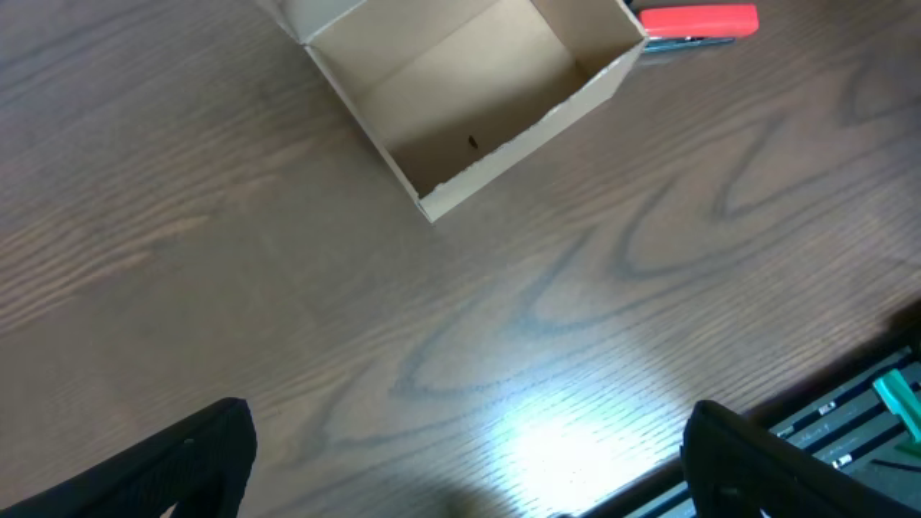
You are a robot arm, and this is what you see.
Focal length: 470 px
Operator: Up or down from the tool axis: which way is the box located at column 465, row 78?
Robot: Up.
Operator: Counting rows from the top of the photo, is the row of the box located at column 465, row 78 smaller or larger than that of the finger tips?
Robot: Smaller.
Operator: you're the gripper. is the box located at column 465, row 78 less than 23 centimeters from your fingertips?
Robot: No.
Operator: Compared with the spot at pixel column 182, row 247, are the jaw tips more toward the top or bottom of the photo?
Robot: Bottom.
